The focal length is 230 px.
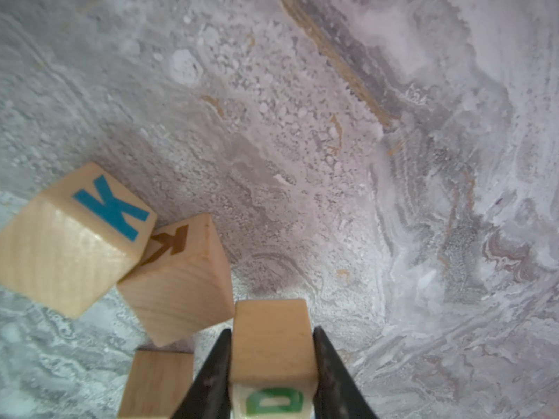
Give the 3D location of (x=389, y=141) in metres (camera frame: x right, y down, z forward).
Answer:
(0.051, -0.030, 0.111)

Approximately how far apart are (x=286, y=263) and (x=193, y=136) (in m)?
0.073

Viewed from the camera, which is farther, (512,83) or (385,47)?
(512,83)

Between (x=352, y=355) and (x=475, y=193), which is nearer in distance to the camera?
(x=475, y=193)

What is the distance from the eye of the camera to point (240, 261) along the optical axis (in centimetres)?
11.5

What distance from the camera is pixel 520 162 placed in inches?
5.51

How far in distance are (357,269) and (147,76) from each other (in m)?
0.132

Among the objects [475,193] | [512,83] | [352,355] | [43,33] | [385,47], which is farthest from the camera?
[352,355]

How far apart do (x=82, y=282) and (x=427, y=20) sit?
15.0 cm

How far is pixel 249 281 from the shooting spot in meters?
0.122

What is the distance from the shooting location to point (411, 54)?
98mm

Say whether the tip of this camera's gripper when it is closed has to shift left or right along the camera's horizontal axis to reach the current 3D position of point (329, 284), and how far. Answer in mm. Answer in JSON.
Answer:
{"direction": "right", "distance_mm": 31}

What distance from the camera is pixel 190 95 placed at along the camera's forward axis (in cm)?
8.2

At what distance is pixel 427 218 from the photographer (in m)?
0.137

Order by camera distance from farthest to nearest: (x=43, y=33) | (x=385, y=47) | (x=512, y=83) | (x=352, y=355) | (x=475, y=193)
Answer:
(x=352, y=355), (x=475, y=193), (x=512, y=83), (x=385, y=47), (x=43, y=33)

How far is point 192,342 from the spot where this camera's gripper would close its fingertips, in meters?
0.058

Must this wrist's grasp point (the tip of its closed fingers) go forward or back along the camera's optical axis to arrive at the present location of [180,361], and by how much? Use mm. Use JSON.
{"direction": "forward", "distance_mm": 27}

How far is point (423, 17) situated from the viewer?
0.305 feet

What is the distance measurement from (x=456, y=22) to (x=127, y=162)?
14.1 cm

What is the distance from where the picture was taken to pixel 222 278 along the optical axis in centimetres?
8.6

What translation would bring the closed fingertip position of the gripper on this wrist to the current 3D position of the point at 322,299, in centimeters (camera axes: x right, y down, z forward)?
(2.8, 0.1, 4.5)

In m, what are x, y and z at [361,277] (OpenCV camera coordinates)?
(0.049, 0.038, 0.143)

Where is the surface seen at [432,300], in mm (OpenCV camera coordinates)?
(109, 61, 172)

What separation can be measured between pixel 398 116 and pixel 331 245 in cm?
6.6

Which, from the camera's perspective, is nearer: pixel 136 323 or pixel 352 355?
pixel 136 323

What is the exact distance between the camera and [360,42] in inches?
3.56

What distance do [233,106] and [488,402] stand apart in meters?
0.410
